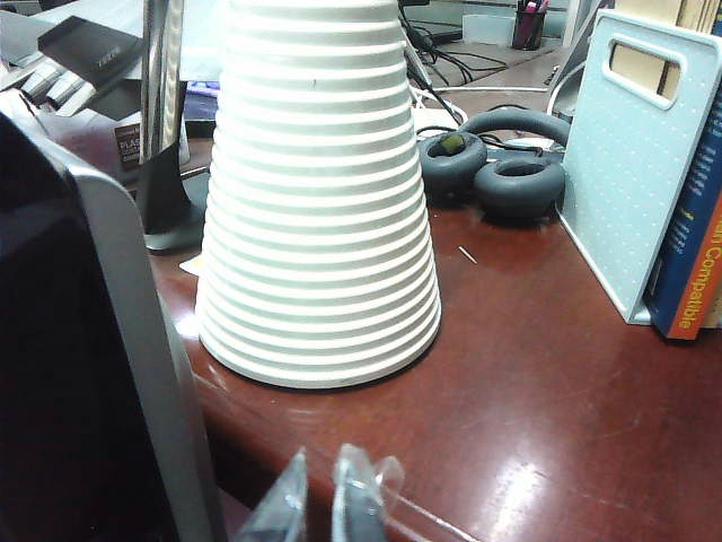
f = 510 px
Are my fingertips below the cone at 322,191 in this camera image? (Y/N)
Y
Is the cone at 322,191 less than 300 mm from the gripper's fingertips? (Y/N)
Y
